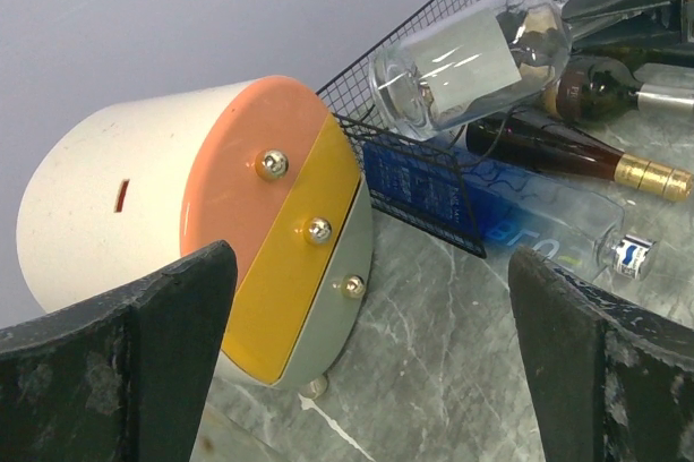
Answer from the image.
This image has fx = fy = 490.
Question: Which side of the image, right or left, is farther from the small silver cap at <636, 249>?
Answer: left

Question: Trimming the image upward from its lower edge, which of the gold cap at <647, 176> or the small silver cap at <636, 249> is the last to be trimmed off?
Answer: the gold cap

